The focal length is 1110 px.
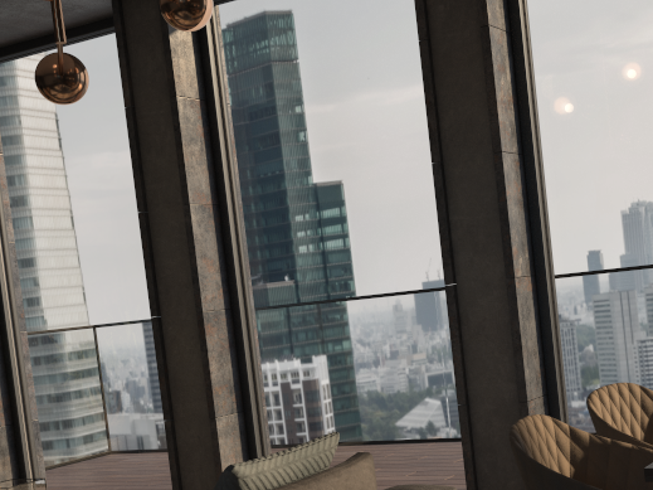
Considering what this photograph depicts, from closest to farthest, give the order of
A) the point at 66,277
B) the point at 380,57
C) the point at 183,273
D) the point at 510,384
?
the point at 510,384, the point at 380,57, the point at 183,273, the point at 66,277

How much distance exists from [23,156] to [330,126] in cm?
233

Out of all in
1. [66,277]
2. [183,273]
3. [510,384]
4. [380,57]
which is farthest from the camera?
[66,277]

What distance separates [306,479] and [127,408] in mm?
4022

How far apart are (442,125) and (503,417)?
1.47 m

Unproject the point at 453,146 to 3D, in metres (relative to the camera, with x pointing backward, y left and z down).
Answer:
(-5.49, -0.62, -0.48)

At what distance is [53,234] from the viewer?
7343 mm

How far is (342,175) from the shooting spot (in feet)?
20.2

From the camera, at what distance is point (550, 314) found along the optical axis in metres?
5.46

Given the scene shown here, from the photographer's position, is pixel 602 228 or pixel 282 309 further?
pixel 282 309

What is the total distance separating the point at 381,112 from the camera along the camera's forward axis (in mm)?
6018

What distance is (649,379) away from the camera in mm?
5226

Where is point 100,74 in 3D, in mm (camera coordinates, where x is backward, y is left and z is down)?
(-7088, 1361, -1016)

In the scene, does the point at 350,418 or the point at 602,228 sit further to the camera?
the point at 350,418

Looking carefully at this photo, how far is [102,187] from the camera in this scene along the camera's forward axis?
7104 mm

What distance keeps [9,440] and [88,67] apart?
2.48 metres

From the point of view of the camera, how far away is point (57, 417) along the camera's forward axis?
7380mm

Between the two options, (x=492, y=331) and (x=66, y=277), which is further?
(x=66, y=277)

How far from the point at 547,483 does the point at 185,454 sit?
4.21 metres

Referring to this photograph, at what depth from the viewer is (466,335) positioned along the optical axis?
5.47m

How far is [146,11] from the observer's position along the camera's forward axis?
6521 mm

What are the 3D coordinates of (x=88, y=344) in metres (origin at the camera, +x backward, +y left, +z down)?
(-7.21, 1.50, 0.64)

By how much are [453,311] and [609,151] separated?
42.6 inches
